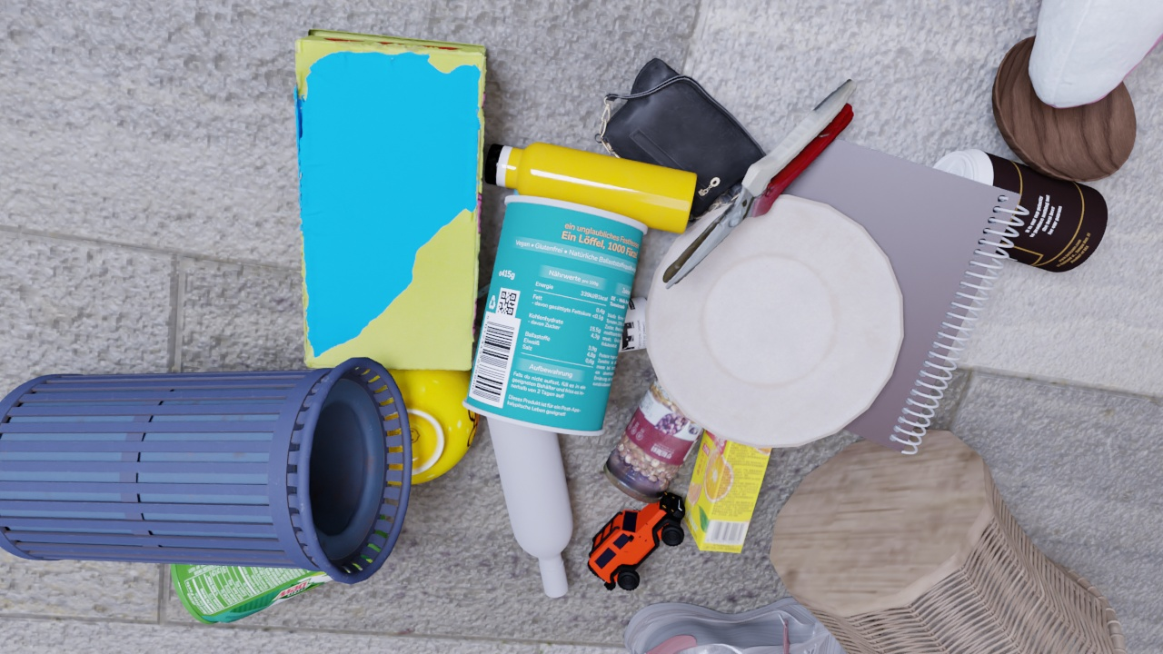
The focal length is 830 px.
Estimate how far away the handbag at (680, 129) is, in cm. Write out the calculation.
Endpoints: (610, 93), (724, 194)
True size ≈ 11.0 cm
Size in pixels = √((724 − 610)² + (194 − 93)²) = 152 px
Distance from the camera = focal length × true size / size in pixels = 830 × 11.0 / 152 = 60.1 cm
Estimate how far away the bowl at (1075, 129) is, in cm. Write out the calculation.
Endpoints: (993, 80), (1131, 151)
True size ≈ 11.8 cm
Size in pixels = √((1131 − 993)² + (151 − 80)²) = 155 px
Distance from the camera = focal length × true size / size in pixels = 830 × 11.8 / 155 = 63.2 cm
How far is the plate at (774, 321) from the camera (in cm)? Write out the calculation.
Endpoints: (647, 321), (904, 321)
True size ≈ 19.4 cm
Size in pixels = 904 − 647 = 257 px
Distance from the camera = focal length × true size / size in pixels = 830 × 19.4 / 257 = 62.7 cm
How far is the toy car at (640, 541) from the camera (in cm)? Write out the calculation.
Endpoints: (598, 577), (680, 496)
True size ≈ 10.0 cm
Size in pixels = √((680 − 598)² + (577 − 496)²) = 115 px
Distance from the camera = focal length × true size / size in pixels = 830 × 10.0 / 115 = 72.2 cm
